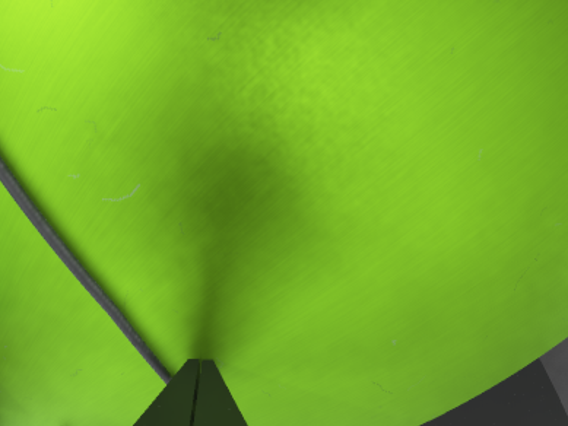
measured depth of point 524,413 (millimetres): 892
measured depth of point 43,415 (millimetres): 133
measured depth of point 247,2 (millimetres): 61
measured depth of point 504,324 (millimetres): 112
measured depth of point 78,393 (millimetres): 121
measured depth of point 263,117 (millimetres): 72
